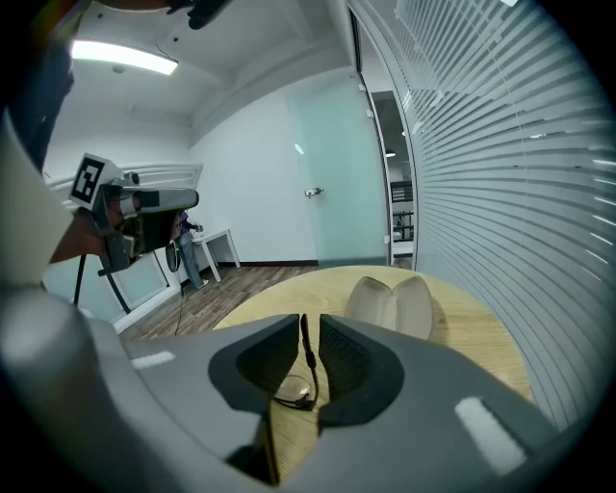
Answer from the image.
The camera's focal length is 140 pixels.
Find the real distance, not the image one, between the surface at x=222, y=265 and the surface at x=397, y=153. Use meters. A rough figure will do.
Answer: about 3.48 meters
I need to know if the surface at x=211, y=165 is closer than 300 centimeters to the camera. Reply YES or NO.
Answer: YES
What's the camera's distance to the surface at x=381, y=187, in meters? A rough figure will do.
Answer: about 1.39 meters
